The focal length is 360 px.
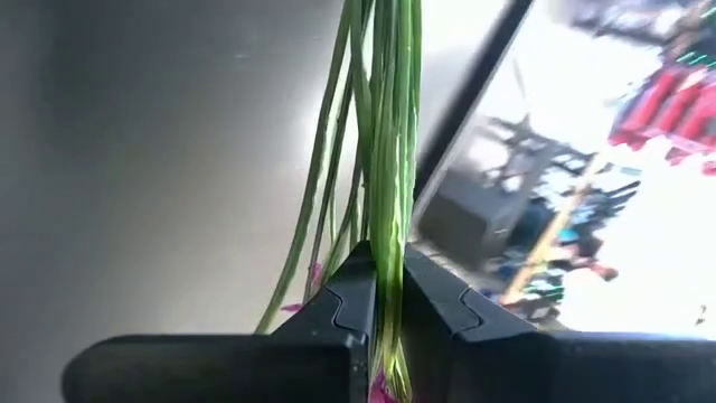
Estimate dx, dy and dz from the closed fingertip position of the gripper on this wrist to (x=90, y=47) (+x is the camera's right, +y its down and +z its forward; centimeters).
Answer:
(-13.8, -9.1, 6.3)

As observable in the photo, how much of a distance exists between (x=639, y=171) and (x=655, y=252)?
0.628 metres

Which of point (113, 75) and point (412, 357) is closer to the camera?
point (412, 357)

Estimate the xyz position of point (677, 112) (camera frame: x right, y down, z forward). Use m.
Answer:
(2.502, -0.671, 2.778)

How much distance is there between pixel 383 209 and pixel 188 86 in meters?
0.177

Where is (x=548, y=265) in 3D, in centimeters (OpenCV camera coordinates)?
(156.6, 53.7, 290.7)

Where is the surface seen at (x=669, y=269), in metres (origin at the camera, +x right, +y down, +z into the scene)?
(2.347, 0.522, 2.669)

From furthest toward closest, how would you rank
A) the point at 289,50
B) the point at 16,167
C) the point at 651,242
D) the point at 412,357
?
the point at 651,242
the point at 289,50
the point at 16,167
the point at 412,357

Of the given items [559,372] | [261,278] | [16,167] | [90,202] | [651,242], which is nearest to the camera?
[559,372]

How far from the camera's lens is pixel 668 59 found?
276.3 cm

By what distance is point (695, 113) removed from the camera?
272.2 cm

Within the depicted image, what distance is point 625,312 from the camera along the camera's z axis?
272.5cm

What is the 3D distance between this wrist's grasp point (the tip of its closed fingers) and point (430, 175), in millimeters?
405

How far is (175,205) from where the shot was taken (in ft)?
0.813

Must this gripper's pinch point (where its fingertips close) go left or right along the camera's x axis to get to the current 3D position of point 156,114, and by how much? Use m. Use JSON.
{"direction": "left", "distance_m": 0.126}

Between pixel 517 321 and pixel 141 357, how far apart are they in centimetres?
5.6

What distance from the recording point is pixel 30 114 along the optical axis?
169 millimetres

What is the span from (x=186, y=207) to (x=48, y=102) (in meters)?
0.103

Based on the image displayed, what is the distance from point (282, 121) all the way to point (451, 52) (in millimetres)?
234

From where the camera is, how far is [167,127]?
218mm

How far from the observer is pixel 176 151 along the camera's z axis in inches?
9.07

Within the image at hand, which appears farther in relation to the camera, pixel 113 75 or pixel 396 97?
pixel 113 75

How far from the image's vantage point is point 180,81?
0.211 m

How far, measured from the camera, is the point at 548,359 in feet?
0.122

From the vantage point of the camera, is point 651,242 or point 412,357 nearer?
point 412,357

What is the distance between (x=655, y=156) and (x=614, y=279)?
100.8 centimetres

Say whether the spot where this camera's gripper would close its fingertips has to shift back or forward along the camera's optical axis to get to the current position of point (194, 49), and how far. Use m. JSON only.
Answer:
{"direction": "forward", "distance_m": 0.098}
